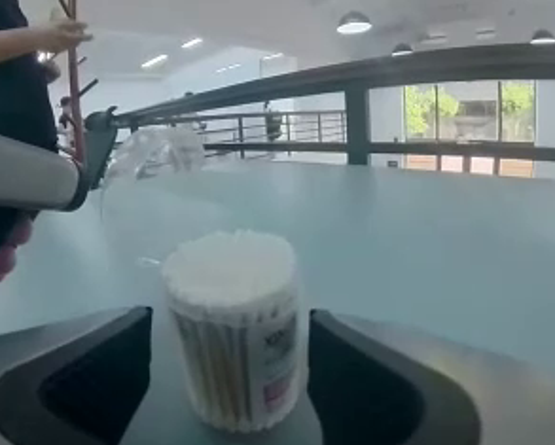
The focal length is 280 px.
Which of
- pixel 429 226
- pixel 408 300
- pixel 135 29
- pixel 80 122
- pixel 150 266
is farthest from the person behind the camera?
pixel 135 29

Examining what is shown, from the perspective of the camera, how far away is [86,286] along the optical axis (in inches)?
9.47

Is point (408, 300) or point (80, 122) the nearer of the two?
point (408, 300)

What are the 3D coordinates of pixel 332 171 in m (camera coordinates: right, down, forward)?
(0.135, -0.122, 0.692)

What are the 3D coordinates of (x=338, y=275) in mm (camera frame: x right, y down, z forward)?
(55, 49, 265)

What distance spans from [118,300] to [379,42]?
697.1 centimetres

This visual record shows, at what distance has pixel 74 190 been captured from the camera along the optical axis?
0.342 ft

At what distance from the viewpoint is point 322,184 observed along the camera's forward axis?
572mm

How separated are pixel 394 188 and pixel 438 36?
6.241 metres

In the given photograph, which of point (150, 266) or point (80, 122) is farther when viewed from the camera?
point (80, 122)

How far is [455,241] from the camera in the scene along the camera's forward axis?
1.013 feet

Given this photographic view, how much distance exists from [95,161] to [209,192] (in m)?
1.417

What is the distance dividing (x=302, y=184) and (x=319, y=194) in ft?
0.279

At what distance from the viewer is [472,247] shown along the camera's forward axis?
292 mm

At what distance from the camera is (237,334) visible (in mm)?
93

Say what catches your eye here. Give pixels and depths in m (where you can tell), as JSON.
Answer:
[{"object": "cotton swab container", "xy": [233, 330], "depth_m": 0.092}, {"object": "person", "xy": [12, 52]}]

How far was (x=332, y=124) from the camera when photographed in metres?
5.812

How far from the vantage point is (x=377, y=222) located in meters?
0.376
